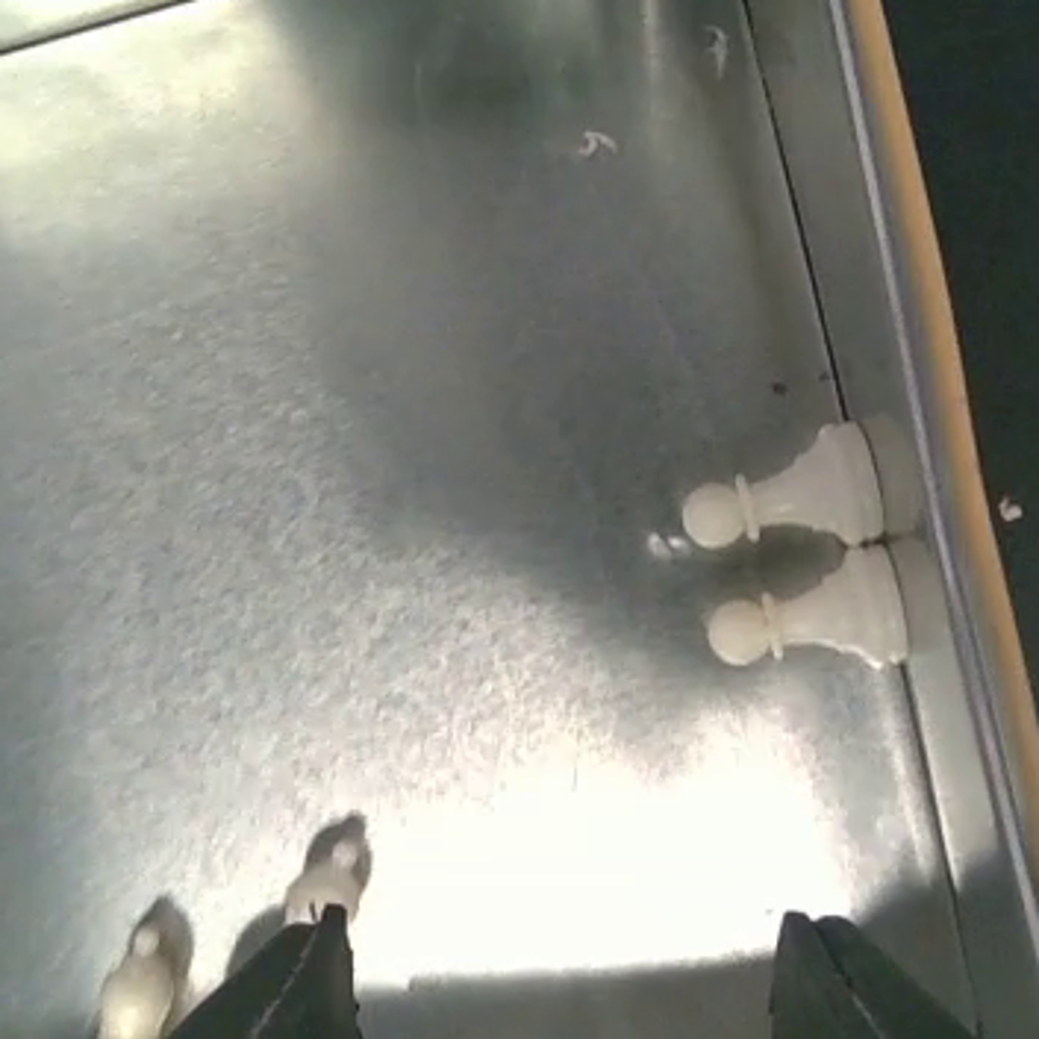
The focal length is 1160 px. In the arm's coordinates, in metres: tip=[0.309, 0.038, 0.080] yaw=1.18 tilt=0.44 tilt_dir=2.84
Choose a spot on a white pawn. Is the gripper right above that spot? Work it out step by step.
White pawn: pixel (825, 490)
Spot straight below the gripper: (580, 812)
Offset right in the picture ≈ 0.031 m
Offset up in the picture ≈ 0.044 m
Picture right, in the arm's axes = (cos(yaw), sin(yaw)) = (cos(1.18), sin(1.18)) = (0.381, 0.925)
Picture up, in the arm's axes = (-sin(yaw), cos(yaw)) = (-0.925, 0.381)
Move = offset right × picture right + offset up × picture up = 0.031 × (0.381, 0.925) + 0.044 × (-0.925, 0.381) = (-0.029, 0.045) m
Target = tip + move = (0.309, 0.038) + (-0.029, 0.045) = (0.280, 0.083) m
Distance to move = √((-0.029)² + 0.045²) = 0.054 m
Lined up (within 0.02 m)? 0.054 ≥ 0.02, so no
